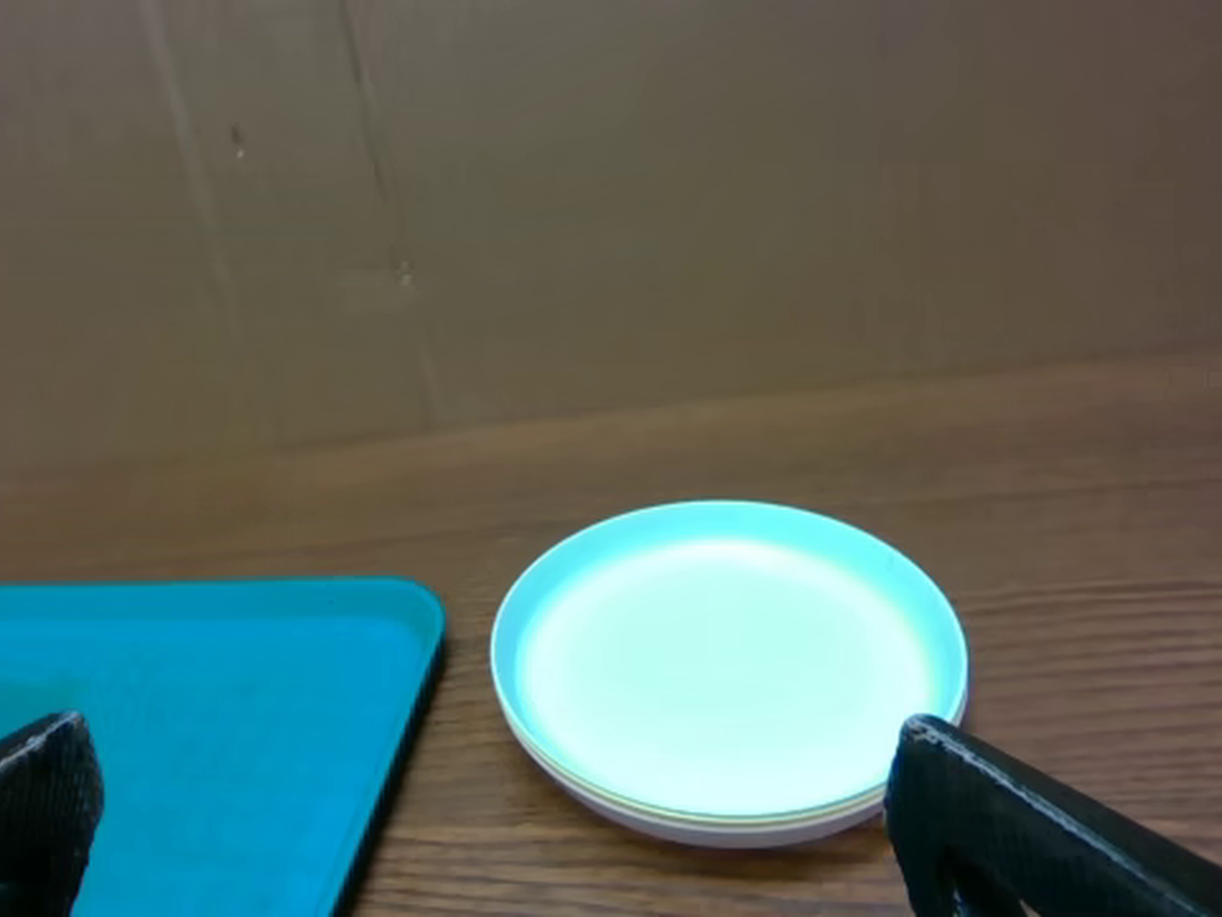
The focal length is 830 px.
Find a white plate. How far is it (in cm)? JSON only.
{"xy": [726, 640], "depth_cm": 36.0}
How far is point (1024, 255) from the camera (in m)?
0.538
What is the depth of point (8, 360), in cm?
69.0
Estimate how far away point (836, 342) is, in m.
0.582
